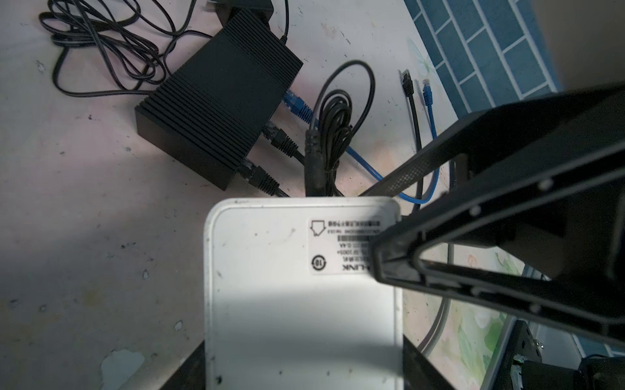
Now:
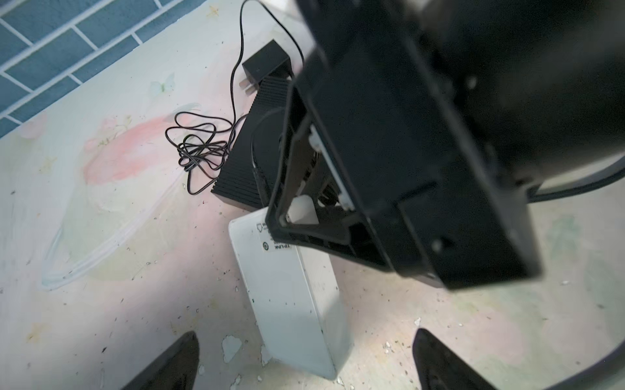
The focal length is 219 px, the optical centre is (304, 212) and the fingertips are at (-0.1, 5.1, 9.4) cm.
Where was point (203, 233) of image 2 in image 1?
[80, 168]
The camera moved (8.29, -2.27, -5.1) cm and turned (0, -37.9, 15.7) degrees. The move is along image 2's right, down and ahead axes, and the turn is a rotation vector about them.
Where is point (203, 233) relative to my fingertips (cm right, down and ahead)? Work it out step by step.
Same point in image 1: (80, 168)
Lens distortion: small
Corrected for the turn = (80, 168) rotated by (0, 37.9, -15.7) degrees = (271, 208)
Shift in x = 271 - 203 = 68 px
Pixels from centre = 271 - 304 = -33 px
Depth = (focal length * move right - pixels from centre * move ahead) / shift = (219 * 8.29 - (-33) * (-5.1)) / 68 = (1815.51 - 168.3) / 68 = 1647.21 / 68 = 24.2 cm
Right of the camera: about -11.2 cm
Down from the camera: about 2.1 cm
From the fingertips = (right, down, depth) - fingertips = (-11.2, 2.1, 24.2) - (-0.1, 5.1, 9.4) = (-11.1, -3.0, 14.8) cm
Would closing now pinch that exact spot? no
